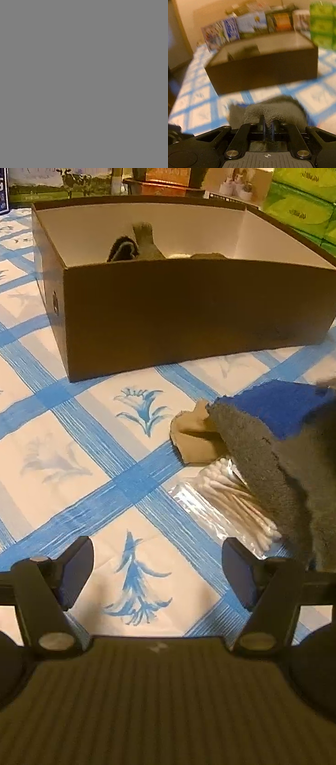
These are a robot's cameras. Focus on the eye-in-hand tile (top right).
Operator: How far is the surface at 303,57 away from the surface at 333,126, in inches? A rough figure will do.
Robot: roughly 8 inches
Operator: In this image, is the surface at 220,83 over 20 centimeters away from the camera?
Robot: yes
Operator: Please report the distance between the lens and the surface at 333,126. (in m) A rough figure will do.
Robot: roughly 0.21 meters
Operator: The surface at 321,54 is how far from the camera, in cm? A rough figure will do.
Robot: roughly 48 centimeters
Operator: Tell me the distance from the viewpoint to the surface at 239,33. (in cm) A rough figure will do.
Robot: roughly 98 centimeters
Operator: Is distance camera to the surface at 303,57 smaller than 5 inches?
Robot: no
